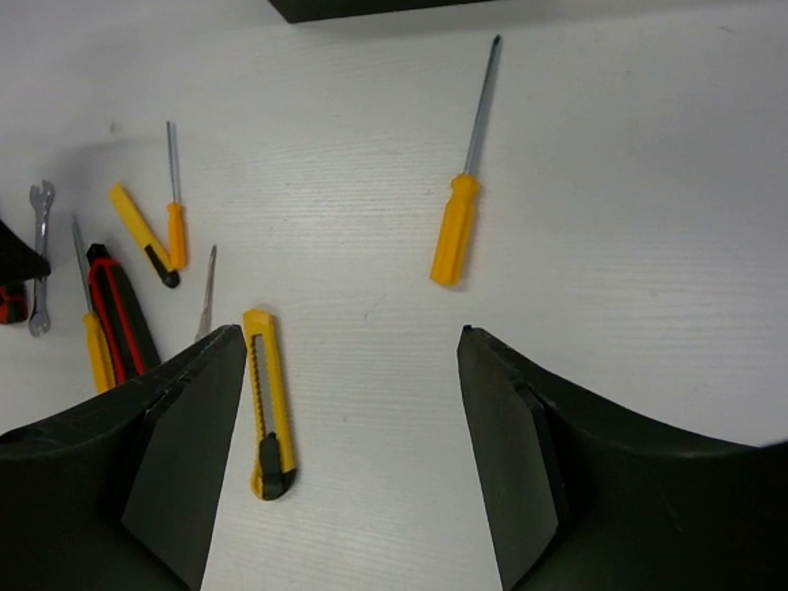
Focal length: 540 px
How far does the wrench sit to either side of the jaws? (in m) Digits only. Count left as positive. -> 0.272
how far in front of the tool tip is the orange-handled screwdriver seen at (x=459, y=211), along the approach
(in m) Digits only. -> 0.156
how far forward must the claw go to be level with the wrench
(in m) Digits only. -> 0.266
